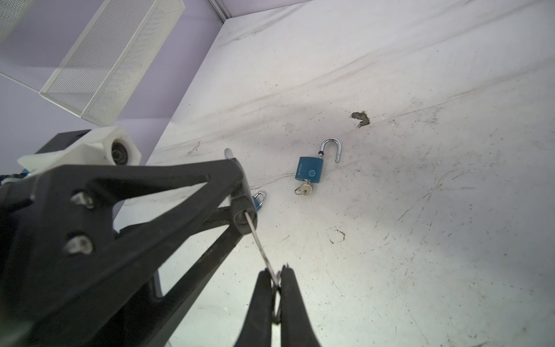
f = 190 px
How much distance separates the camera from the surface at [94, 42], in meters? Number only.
0.43

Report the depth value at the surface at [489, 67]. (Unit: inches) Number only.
10

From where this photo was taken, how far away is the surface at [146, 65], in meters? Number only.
0.43

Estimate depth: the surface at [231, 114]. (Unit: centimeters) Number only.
45

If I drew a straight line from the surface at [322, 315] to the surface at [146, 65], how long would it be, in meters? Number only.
0.55

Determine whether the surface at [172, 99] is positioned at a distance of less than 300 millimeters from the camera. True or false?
false

